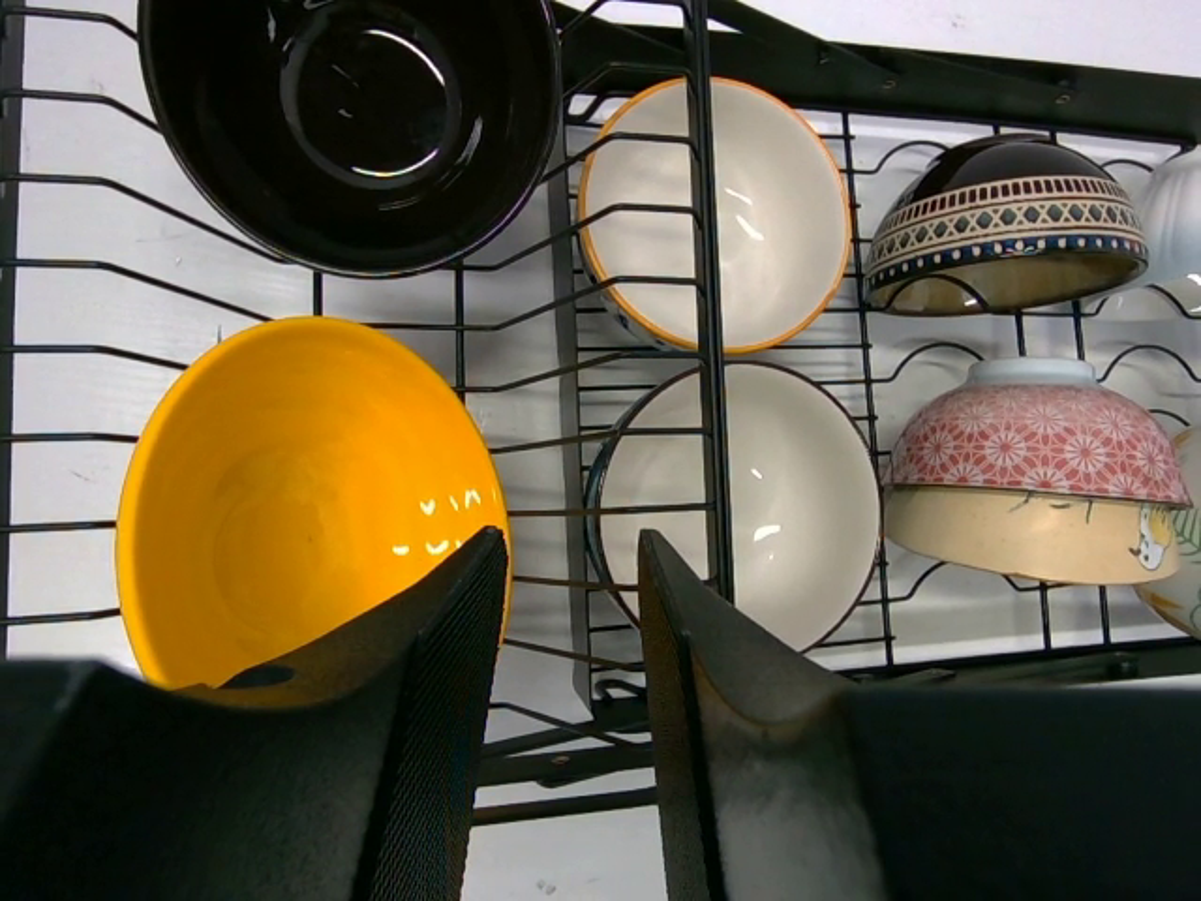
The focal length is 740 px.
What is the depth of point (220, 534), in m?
0.194
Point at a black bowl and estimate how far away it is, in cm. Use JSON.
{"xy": [368, 136], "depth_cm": 25.0}
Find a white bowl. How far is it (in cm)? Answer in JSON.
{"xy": [781, 192], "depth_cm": 31.0}
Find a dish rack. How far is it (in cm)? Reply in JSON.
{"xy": [102, 323], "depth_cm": 31.1}
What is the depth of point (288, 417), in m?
0.209
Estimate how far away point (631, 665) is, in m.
0.313
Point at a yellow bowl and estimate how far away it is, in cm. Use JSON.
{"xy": [310, 470], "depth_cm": 22.0}
